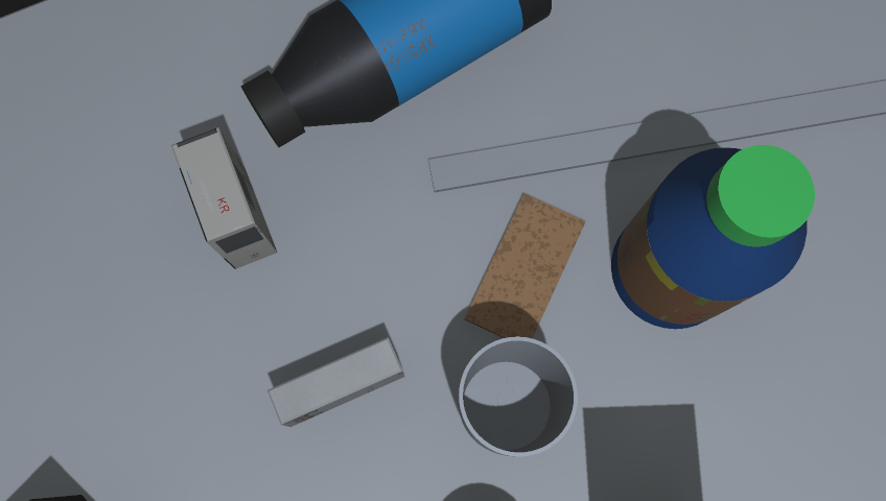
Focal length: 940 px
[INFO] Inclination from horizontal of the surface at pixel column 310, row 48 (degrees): 30
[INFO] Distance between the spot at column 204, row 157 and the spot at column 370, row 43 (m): 0.080
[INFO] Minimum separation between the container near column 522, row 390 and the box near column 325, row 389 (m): 0.024
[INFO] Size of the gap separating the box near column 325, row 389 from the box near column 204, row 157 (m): 0.057
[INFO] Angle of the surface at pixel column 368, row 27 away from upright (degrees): 87
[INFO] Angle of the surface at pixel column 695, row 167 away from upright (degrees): 30
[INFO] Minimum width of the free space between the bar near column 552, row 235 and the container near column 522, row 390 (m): 0.006
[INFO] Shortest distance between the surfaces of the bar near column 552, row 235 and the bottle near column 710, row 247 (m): 0.016
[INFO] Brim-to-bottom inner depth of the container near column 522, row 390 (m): 0.058
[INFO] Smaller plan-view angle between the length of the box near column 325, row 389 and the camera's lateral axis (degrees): 24
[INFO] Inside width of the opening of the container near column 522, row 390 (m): 0.039
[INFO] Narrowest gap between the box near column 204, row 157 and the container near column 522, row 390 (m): 0.097
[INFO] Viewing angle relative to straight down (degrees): 13
